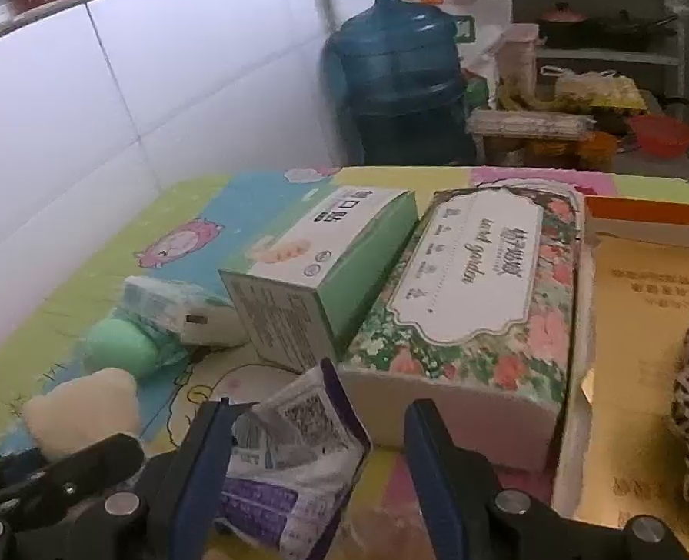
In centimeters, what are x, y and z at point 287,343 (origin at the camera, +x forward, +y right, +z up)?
(23.4, -2.8, -3.2)

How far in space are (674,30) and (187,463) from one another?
2041mm

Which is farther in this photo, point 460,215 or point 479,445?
point 460,215

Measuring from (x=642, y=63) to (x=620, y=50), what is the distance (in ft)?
0.40

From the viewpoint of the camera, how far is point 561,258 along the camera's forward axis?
0.20 m

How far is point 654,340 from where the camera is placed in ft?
0.66

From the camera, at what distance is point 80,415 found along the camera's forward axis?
0.18m

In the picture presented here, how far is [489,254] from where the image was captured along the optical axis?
7.80 inches

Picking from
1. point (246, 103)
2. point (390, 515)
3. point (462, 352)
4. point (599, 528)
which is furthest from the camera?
point (246, 103)

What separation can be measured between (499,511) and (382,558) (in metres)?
0.05

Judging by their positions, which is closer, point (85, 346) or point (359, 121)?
point (85, 346)

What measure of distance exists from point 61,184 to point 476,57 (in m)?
1.08

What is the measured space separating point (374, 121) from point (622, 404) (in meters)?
0.90

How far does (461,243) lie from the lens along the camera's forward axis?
0.686 feet

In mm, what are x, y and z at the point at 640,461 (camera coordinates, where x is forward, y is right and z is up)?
(156, 122, -73)

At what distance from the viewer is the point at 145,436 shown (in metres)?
0.23

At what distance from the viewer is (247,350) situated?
0.28 meters

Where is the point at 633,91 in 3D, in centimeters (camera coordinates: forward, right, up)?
(114.0, 86.9, 56.2)

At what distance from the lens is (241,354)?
0.895ft

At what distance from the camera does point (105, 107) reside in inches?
18.54

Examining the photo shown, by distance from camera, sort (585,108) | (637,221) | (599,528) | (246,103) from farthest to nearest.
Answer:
(585,108), (246,103), (637,221), (599,528)

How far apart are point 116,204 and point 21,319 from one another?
6.97 inches
